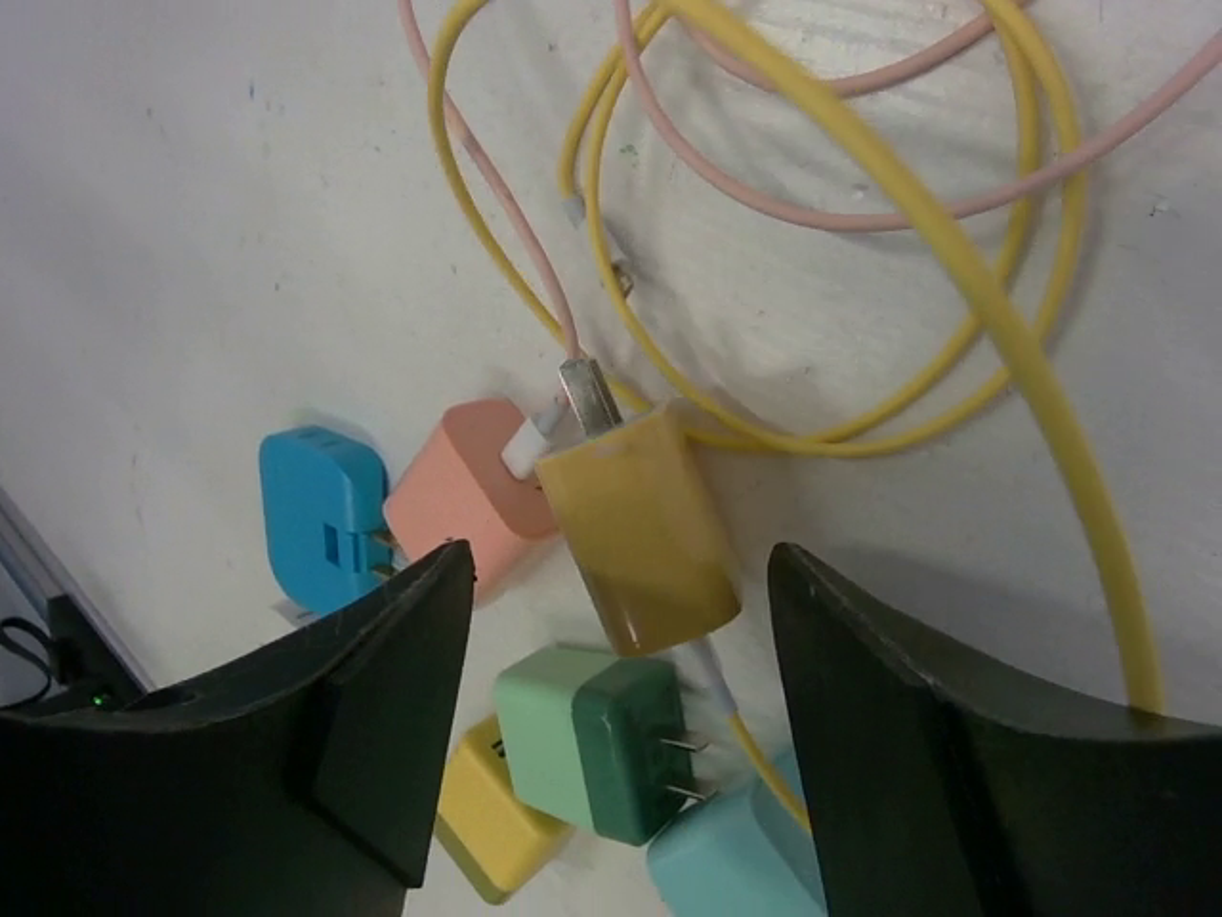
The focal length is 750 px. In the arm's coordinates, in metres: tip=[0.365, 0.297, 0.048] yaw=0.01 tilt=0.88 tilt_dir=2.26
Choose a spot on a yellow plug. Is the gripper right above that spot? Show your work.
Yellow plug: at (640, 526)
Going straight down, the gripper lands at: (619, 560)
Gap right in the picture ≈ 0.009 m
Gap up in the picture ≈ 0.011 m
Picture right, in the arm's axes = (cos(yaw), sin(yaw)) = (cos(0.01), sin(0.01)) = (1.000, 0.010)
Picture up, in the arm's axes = (-sin(yaw), cos(yaw)) = (-0.010, 1.000)
Move = gap right × picture right + gap up × picture up = 0.009 × (1.000, 0.010) + 0.011 × (-0.010, 1.000) = (0.009, 0.011) m
Target = tip + move = (0.365, 0.297) + (0.009, 0.011) = (0.374, 0.308) m
Length of the move = √(0.009² + 0.011²) = 0.014 m
Lined up (within 0.02 m)? 0.014 < 0.02, so yes
